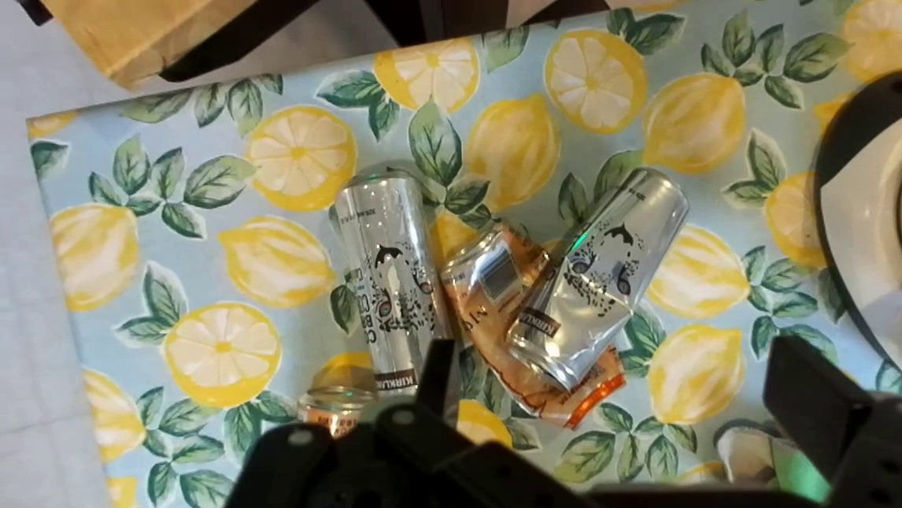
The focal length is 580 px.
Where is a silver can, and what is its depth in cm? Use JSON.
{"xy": [585, 296], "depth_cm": 36.4}
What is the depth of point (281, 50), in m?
1.09
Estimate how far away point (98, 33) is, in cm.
35.5
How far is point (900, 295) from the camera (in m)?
0.39
